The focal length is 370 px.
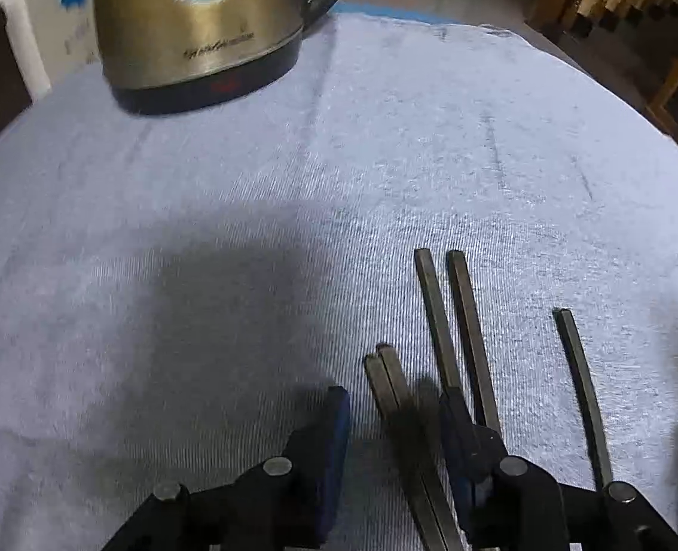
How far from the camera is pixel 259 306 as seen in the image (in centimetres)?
15.3

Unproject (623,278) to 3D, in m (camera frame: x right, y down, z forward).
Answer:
(0.167, -0.002, 0.171)

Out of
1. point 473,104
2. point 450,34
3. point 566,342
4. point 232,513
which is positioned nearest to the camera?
point 232,513

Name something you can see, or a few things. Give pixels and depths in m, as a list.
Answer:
- single chopstick [577, 367]: 0.139 m
- round table [153, 205]: 0.181 m

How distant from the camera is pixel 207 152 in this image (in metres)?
0.20

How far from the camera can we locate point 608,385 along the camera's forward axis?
137 mm

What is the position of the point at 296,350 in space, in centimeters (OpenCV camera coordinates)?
(-1.7, 3.0, 14.4)

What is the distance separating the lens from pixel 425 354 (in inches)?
5.69

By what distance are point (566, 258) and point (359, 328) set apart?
12.3 centimetres

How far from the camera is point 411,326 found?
0.15m

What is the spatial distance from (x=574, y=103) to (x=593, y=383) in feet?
0.91

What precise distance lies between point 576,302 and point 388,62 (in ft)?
0.78

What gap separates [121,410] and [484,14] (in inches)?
119.61

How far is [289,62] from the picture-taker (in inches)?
9.88

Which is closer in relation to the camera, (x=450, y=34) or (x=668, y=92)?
(x=450, y=34)

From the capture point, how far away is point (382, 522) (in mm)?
110

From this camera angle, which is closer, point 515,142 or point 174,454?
point 174,454

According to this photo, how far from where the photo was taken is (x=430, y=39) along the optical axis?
0.31 meters
